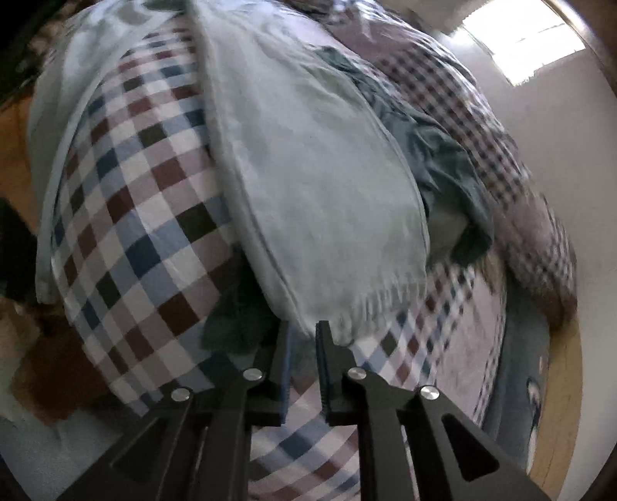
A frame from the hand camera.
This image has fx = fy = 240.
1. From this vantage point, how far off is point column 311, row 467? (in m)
0.169 metres
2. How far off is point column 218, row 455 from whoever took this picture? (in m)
0.041 metres
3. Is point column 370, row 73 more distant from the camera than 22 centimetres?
Yep
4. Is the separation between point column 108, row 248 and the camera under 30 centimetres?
Yep
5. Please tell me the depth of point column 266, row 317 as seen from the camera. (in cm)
18.2 centimetres
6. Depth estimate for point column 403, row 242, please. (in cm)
24.8 centimetres
